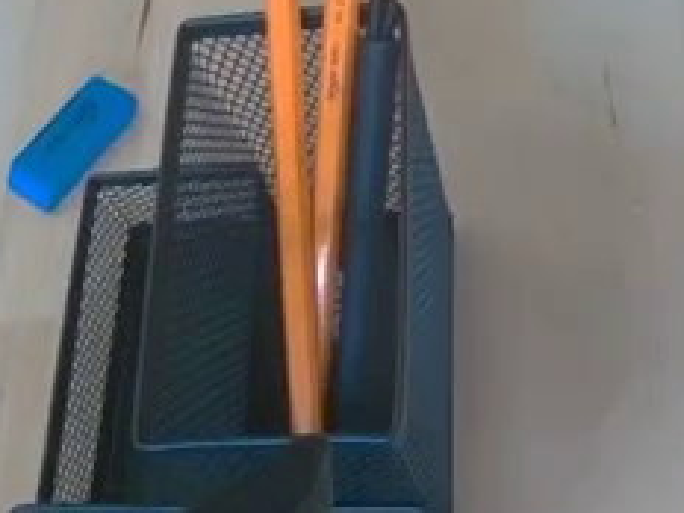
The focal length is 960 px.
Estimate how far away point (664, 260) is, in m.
0.294
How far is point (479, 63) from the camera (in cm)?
32.9
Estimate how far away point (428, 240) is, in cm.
24.4
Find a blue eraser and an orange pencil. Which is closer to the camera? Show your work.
Blue eraser: pixel (92, 122), depth ≈ 33.0 cm
Orange pencil: pixel (281, 33), depth ≈ 21.4 cm
Depths: 21.4 < 33.0
Answer: orange pencil
